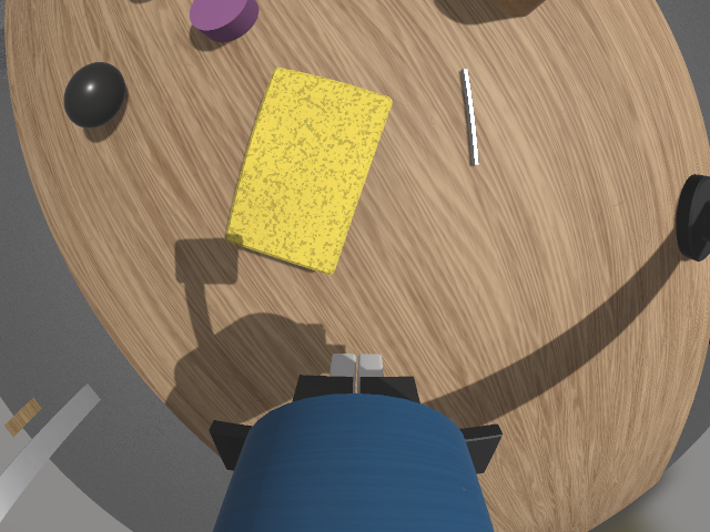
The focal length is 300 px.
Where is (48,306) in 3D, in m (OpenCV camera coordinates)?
(-1.599, 0.211, 0.979)

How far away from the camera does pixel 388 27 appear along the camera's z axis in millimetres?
145

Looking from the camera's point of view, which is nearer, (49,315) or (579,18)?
(579,18)

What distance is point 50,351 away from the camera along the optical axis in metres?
1.078

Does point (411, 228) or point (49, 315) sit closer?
point (411, 228)

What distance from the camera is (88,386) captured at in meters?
1.103

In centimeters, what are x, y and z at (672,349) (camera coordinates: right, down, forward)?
(40.2, 10.6, 21.7)

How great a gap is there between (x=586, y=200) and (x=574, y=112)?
0.213 feet

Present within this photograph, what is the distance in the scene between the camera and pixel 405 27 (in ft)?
0.475

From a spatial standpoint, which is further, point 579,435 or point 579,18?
point 579,435

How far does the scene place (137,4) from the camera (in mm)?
130

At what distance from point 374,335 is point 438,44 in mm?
199

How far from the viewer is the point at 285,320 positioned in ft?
0.674

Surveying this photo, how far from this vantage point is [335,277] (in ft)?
0.640

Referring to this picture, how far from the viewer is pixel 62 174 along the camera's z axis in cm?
17.2

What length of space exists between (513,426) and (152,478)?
230.4cm

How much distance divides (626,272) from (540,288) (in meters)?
0.100
